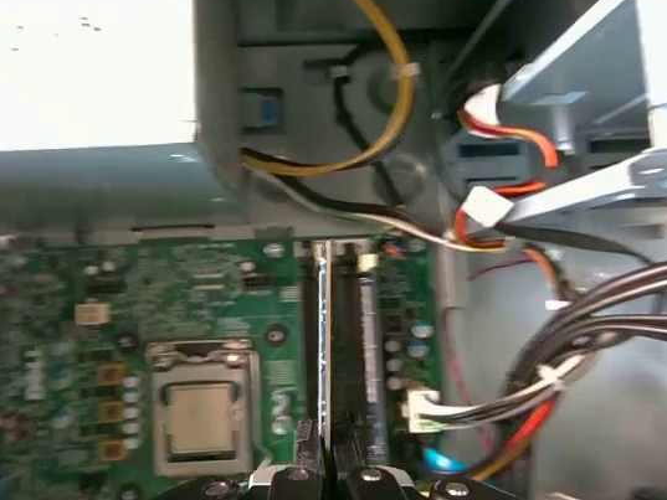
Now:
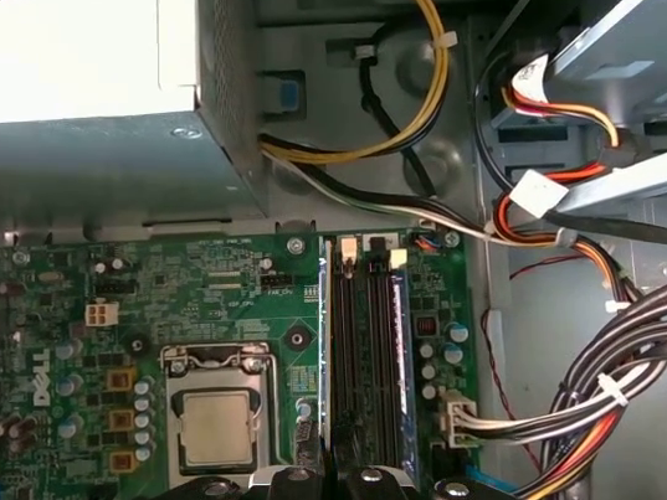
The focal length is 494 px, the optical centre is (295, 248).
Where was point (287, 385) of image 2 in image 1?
[266, 378]
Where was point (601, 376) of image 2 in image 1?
[540, 366]
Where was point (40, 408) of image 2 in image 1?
[32, 402]
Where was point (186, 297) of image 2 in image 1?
[172, 297]
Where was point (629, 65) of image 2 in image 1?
[566, 94]
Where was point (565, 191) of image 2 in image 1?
[511, 204]
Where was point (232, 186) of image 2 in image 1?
[218, 198]
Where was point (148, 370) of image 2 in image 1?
[136, 365]
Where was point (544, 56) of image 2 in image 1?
[494, 85]
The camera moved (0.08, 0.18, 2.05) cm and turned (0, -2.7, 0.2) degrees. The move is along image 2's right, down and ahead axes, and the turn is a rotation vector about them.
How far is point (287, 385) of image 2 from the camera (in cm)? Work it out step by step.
In image 1: (266, 378)
Lens distortion: small
With the camera's turn undone = (266, 378) rotated by (0, 2.7, -0.2) degrees = (290, 378)
Parallax in y = 378 - 385 = -7 px, too small to triangulate
Depth: about 22.8 cm
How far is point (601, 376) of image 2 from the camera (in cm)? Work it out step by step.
In image 1: (540, 366)
Lens distortion: small
With the camera's turn undone = (540, 366) rotated by (0, 2.7, -0.2) degrees = (570, 368)
Parallax in x = 570 - 601 = -31 px
Pixels from centre = 570 - 295 = 275 px
Depth = (focal length * move right - pixels from centre * move ahead) / parallax = (494 * 0.08 - 275 * 2.05) / (-31) = (39.52 - 563.75) / (-31) = -524.23 / (-31) = 16.9 cm
